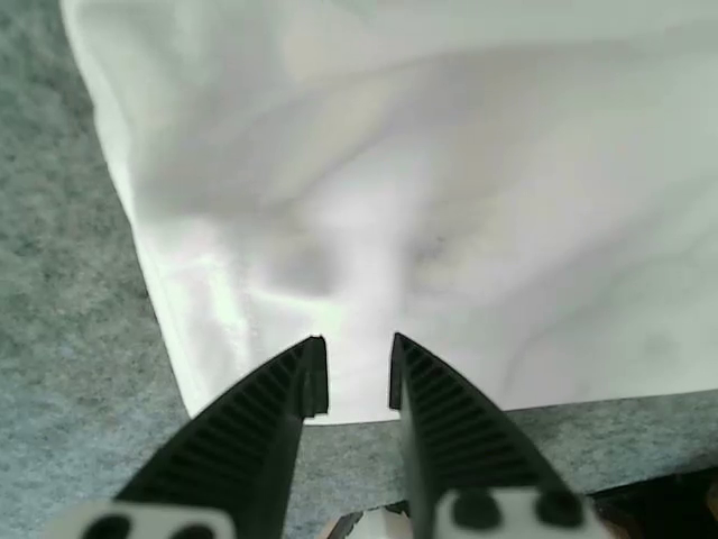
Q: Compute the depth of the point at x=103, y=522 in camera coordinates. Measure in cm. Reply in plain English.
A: Seen from the camera, the point at x=103, y=522 lies at a depth of 7.0 cm.
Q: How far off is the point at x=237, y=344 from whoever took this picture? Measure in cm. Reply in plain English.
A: Looking through the camera, the point at x=237, y=344 is about 14.8 cm away.
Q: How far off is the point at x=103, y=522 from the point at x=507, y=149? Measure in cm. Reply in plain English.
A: The straight-line distance between the point at x=507, y=149 and the point at x=103, y=522 is 10.3 cm.
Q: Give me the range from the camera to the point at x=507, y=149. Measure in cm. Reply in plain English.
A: The distance from the camera to the point at x=507, y=149 is 11.5 cm.
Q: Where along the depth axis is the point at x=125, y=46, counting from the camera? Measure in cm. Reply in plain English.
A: The picture puts the point at x=125, y=46 at a depth of 9.2 cm.
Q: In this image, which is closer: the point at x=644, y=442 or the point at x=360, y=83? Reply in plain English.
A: From the camera's viewpoint, the closer of the point at x=644, y=442 and the point at x=360, y=83 is the point at x=360, y=83.
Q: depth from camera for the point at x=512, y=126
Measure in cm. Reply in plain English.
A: The distance from the camera to the point at x=512, y=126 is 11.1 cm.
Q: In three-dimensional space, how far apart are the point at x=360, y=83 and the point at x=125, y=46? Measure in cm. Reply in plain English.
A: A straight line from the point at x=360, y=83 to the point at x=125, y=46 would be 4.4 cm long.
